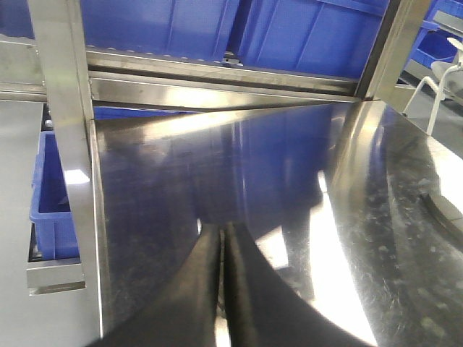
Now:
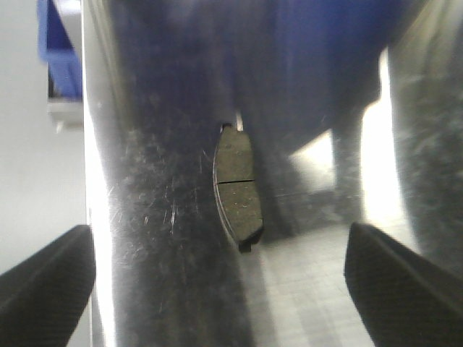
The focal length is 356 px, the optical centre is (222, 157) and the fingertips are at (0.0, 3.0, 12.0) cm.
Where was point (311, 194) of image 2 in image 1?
[273, 271]
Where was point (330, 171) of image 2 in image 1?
[285, 254]
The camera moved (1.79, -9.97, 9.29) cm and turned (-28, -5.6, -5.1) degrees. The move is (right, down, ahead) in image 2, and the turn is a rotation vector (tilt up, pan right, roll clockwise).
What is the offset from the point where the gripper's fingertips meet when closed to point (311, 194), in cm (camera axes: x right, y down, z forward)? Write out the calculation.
In image 1: (273, 271)
Lens distortion: small
With the camera's turn undone = (273, 271) rotated by (28, 5.6, 5.1) degrees = (305, 99)
Disparity in y = 99 − 194 = -95 px
Pixels from centre = 99 − 157 = -58 px
Depth = (focal length × move down − pixels from centre × move ahead) / disparity = (356 × (-9.97) − (-58) × 9.29) / (-95) = (-3549.32 − (-538.82)) / (-95) = -3010.5 / (-95) = 31.7 cm
Right of the camera = (x − centre x) × depth / focal length = (311 − 222) × 31.7 / 356 = 7.9 cm
Down from the camera = (y − centre y) × depth / focal length = (194 − 157) × 31.7 / 356 = 3.3 cm
Offset = (right, down, depth) − fingertips = (7.9, 3.3, 31.7) − (0.0, 3.0, 12.0) = (7.9, 0.3, 19.7) cm
If I closed now, would that point be between the fingertips? no
